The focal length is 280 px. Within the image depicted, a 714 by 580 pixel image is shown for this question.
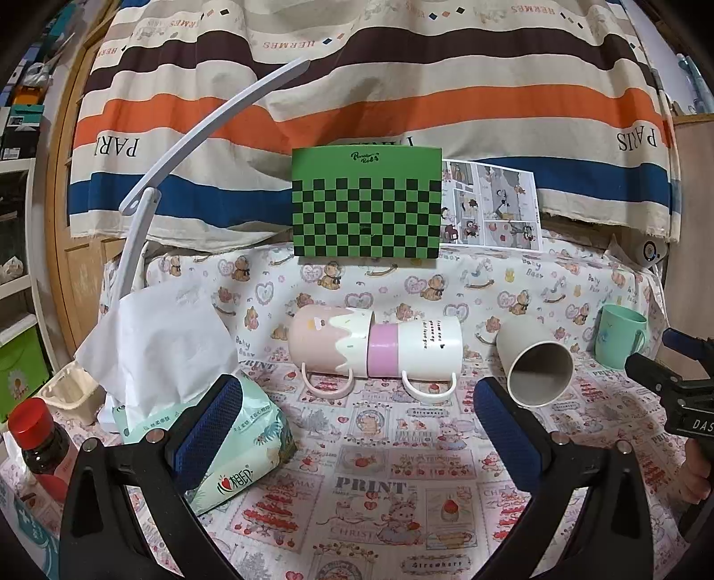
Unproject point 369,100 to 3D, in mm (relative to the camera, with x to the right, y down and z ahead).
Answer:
(20, -288, 326)

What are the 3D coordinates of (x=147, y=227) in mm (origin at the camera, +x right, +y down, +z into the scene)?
(-193, -65, 195)

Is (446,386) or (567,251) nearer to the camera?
(446,386)

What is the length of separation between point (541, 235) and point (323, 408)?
460 millimetres

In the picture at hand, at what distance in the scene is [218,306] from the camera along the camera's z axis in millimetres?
378

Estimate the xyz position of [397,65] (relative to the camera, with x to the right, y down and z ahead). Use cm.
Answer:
(6.3, -34.9, 30.0)

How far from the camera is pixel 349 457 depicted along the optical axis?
204mm

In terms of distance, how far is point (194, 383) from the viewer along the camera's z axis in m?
0.170

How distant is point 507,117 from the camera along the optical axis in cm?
35.8

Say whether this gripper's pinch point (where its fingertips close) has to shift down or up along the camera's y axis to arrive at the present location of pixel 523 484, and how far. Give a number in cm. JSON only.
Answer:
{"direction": "down", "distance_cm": 2.1}

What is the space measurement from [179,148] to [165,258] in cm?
25.8

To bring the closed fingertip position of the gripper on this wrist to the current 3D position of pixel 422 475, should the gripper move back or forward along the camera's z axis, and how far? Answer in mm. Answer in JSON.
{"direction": "forward", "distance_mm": 50}

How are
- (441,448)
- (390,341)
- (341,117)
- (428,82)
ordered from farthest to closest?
(428,82) > (341,117) > (390,341) > (441,448)

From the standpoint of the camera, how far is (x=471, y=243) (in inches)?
16.02

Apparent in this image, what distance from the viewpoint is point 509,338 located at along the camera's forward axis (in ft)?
0.957

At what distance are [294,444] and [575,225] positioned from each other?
598 mm

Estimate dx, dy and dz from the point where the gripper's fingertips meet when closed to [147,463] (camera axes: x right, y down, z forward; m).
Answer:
(-0.057, 0.011, -0.082)

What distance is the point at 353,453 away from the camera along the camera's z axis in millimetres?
207

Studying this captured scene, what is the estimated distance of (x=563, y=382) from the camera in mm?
237

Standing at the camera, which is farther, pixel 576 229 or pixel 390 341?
pixel 576 229

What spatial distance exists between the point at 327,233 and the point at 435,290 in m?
0.153

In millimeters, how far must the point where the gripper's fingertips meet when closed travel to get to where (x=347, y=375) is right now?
186

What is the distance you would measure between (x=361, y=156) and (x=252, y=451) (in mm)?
301

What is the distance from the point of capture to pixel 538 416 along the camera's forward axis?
0.228 metres

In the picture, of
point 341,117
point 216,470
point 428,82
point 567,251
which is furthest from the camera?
point 567,251

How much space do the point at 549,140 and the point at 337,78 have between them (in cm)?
37.1

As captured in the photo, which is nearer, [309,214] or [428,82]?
[309,214]
